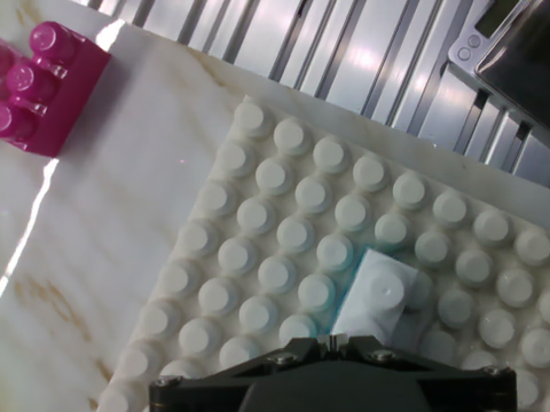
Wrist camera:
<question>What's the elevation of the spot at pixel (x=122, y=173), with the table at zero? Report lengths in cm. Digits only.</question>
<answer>0.0</answer>
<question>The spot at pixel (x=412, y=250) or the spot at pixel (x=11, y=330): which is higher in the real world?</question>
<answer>spot at pixel (x=412, y=250)</answer>
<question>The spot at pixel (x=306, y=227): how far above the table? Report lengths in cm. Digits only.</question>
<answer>3.9</answer>
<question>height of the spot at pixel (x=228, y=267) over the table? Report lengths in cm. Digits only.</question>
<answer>3.9</answer>
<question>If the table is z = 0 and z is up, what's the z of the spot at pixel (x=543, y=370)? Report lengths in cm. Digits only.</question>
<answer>3.1</answer>
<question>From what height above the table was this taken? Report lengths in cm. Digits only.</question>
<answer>40.9</answer>
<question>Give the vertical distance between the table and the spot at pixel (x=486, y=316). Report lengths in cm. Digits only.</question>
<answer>3.6</answer>
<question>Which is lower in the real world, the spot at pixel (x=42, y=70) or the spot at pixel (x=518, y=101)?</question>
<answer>spot at pixel (x=518, y=101)</answer>
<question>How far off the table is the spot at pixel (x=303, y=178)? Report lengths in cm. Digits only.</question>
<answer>3.5</answer>
